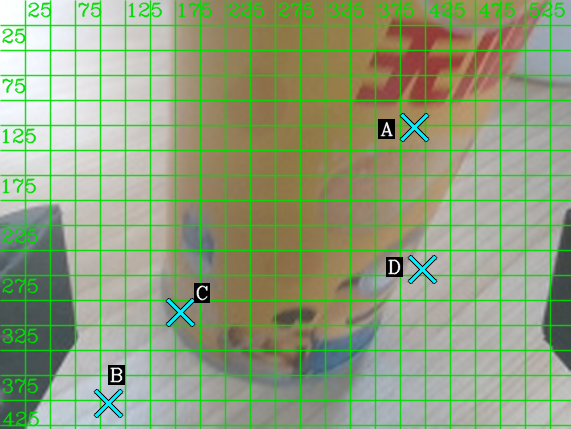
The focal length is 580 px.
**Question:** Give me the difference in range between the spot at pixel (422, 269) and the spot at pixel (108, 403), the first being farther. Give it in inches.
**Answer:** 1.8 inches.

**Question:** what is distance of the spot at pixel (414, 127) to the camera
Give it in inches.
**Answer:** 3.8 inches.

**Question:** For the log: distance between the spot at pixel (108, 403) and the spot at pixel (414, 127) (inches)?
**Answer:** 4.1 inches.

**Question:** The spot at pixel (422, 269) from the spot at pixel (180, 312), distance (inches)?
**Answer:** 3.2 inches.

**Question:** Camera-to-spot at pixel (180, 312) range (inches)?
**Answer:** 6.0 inches.

